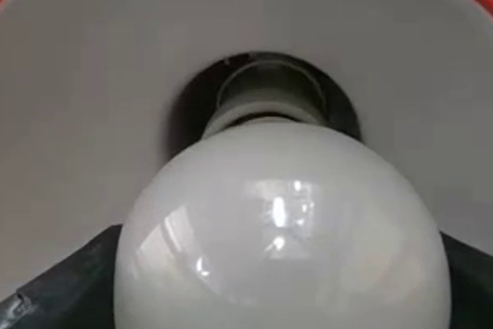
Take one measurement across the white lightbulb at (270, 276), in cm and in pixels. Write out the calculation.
Real span: about 5.2 cm
Edge pixels: (115, 276), (448, 276)
Span in the image = 448 - 115 = 333 px
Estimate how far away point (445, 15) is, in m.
0.10
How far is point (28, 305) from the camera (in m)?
0.07
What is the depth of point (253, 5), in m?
0.11
